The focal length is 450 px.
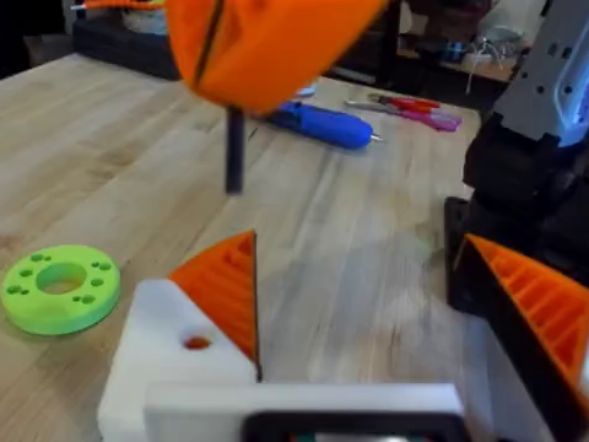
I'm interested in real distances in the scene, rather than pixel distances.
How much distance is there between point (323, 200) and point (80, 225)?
0.900ft

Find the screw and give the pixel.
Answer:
(232, 155)

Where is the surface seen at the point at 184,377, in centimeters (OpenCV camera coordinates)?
(-2.4, 3.4, 9.6)

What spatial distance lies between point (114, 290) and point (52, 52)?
2.156 meters

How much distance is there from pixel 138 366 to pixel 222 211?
394 millimetres

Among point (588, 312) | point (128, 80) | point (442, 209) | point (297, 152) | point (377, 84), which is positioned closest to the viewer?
point (588, 312)

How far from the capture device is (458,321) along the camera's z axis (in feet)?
1.364

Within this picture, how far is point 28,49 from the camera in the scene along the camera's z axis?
6.851 ft

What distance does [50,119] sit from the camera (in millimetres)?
597

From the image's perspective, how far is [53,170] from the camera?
1.638 feet

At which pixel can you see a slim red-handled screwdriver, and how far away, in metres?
(412, 103), 0.843 metres

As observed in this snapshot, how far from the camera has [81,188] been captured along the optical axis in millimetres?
479

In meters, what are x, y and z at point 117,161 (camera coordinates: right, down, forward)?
(-0.220, -0.074, 0.538)

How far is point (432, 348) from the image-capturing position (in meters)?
0.383

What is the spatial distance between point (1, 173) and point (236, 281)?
46.7 centimetres

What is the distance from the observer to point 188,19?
10.4 cm

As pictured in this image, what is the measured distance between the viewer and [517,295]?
0.137 m

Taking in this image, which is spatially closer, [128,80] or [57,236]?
[57,236]

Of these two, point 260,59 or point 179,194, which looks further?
point 179,194
